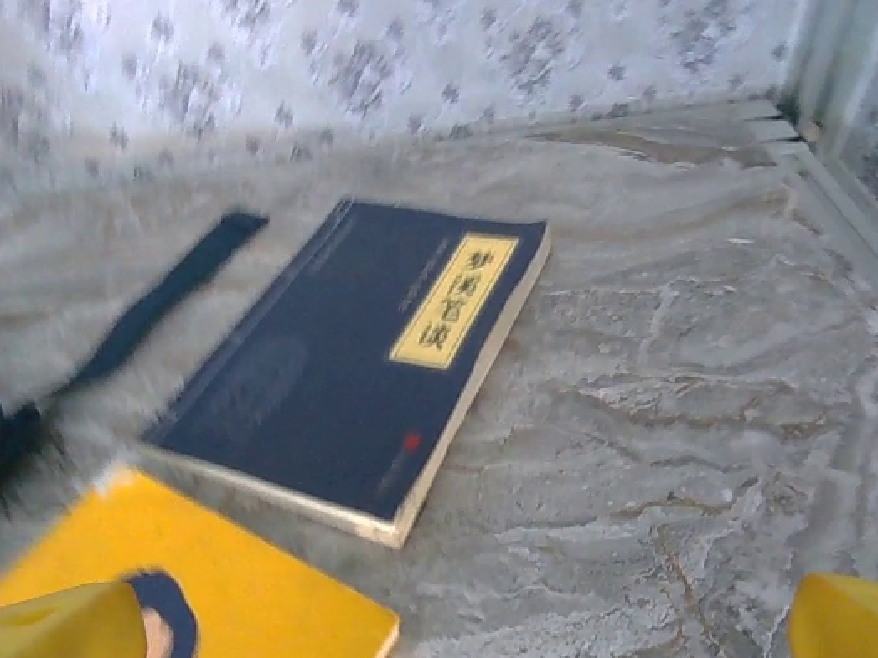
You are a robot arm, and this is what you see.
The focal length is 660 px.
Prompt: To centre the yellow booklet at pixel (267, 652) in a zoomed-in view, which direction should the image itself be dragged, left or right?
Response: right

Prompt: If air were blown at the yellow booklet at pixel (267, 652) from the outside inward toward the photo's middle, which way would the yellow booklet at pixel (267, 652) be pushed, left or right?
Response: right

